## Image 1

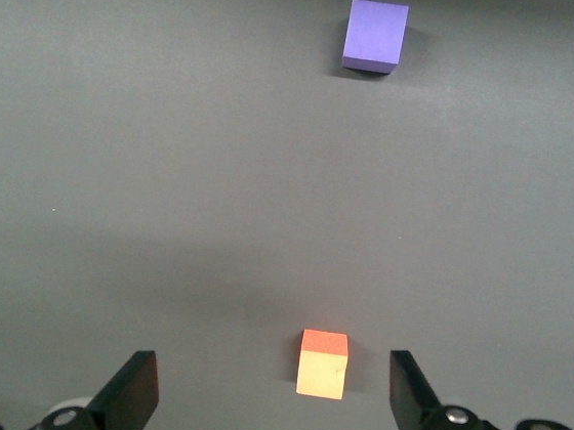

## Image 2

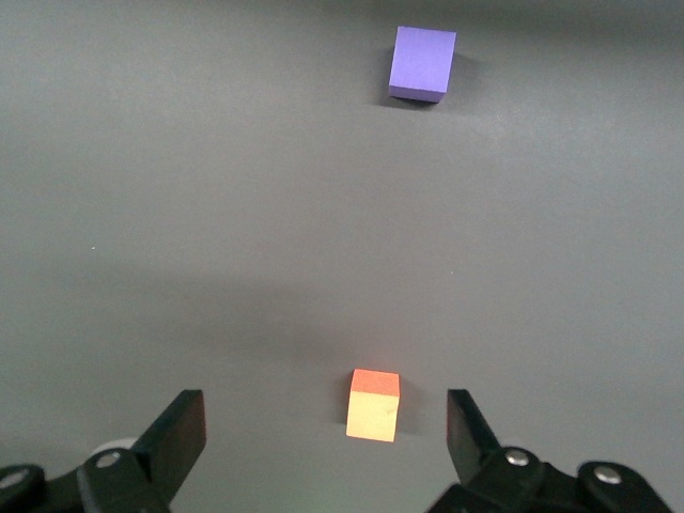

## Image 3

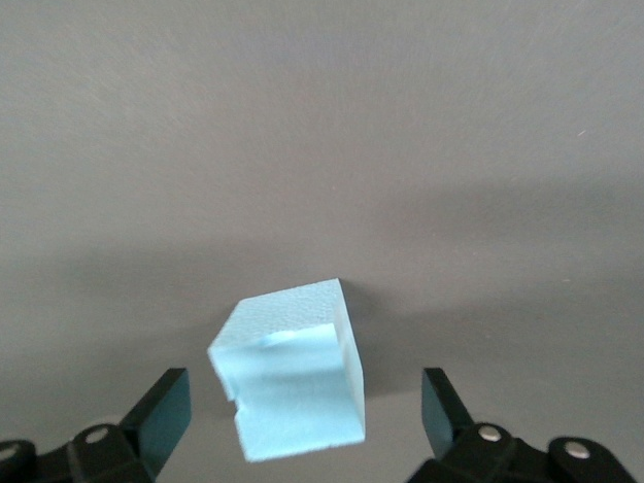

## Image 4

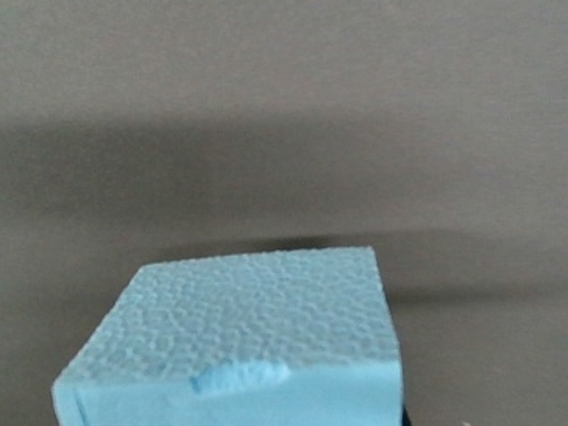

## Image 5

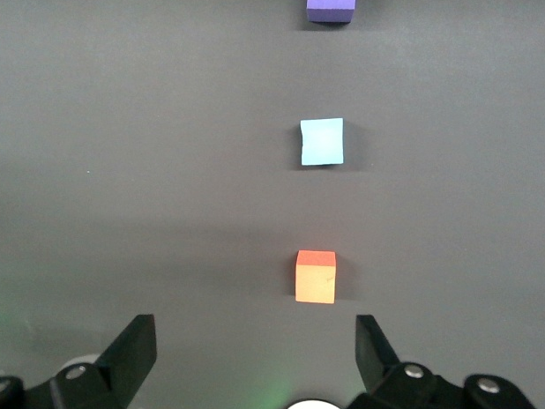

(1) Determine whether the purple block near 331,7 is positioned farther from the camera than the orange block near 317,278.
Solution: No
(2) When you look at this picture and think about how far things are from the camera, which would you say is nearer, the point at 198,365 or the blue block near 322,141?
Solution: The blue block near 322,141
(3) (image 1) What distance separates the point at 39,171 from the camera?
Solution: 22 in
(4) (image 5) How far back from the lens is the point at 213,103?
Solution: 21 in
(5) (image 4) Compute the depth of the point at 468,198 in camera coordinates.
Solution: 7 in
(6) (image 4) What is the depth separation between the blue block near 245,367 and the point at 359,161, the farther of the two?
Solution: 3 in
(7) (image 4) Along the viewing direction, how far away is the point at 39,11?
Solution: 7 in
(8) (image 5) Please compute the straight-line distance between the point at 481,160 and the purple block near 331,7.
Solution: 12 in
